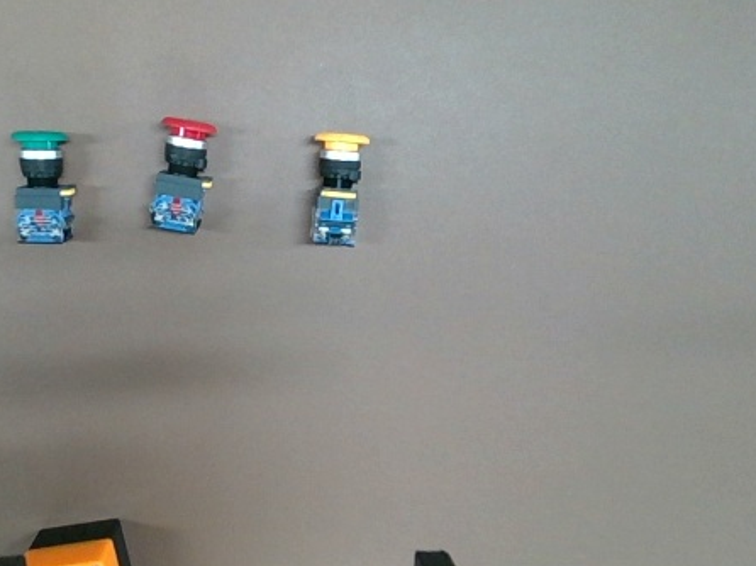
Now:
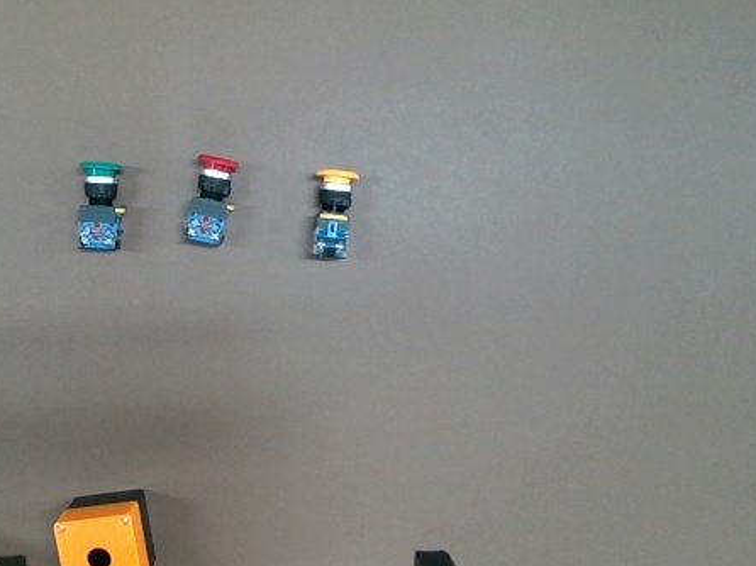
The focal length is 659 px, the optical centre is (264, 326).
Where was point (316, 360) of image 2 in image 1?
[318, 365]
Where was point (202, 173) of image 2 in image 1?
[169, 142]
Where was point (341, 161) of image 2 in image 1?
[346, 120]
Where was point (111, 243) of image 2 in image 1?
[58, 234]
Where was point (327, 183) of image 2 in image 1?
[330, 151]
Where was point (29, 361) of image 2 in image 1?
out of view
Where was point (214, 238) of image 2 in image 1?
[188, 224]
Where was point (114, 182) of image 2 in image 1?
[58, 156]
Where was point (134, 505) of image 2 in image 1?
[108, 544]
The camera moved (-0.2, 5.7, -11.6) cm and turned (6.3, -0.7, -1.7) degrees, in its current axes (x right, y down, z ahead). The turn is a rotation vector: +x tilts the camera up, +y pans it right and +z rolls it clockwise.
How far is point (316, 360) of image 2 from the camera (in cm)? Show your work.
In image 1: (318, 365)
Lens distortion: small
Without the rotation = (318, 365) rotated by (-6.3, 0.7, 1.7) degrees = (325, 440)
Disparity in y = 440 − 360 = 80 px
Pixels from centre = 440 − 326 = 114 px
Depth = (focal length × move down − pixels from centre × move ahead) / disparity = (659 × 5.7 − 114 × (-11.6)) / 80 = (3756.3 − (-1322.4)) / 80 = 5078.7 / 80 = 63.5 cm
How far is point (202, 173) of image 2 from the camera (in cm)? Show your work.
In image 1: (169, 142)
Lens distortion: small
Without the rotation = (169, 142) rotated by (-6.3, 0.7, 1.7) degrees = (184, 216)
Disparity in y = 216 − 173 = 43 px
Pixels from centre = 216 − 326 = -110 px
Depth = (focal length × move down − pixels from centre × move ahead) / disparity = (659 × 5.7 − (-110) × (-11.6)) / 43 = (3756.3 − 1276) / 43 = 2480.3 / 43 = 57.7 cm
